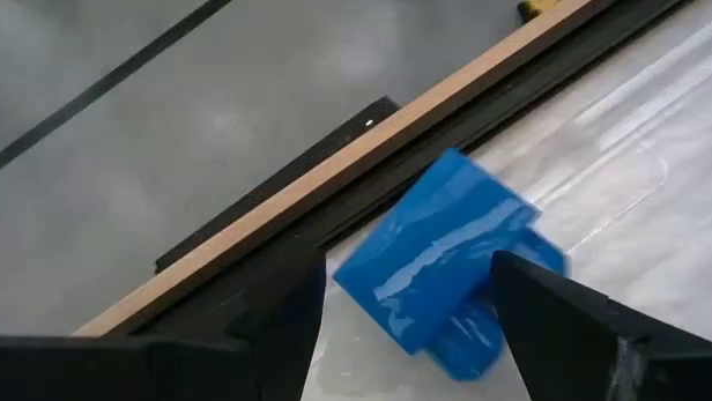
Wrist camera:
The camera's distance to the point at x=156, y=185 comes out to 1248 mm.
In camera coordinates, the point at x=294, y=30 has a depth of 1285 mm.
From the viewpoint of this photo, the point at x=520, y=246 is 124 mm away.
The point at x=296, y=339 lies at roughly 80 mm from the camera.
In this image, the depth of the point at x=384, y=61 is roughly 1170 mm.
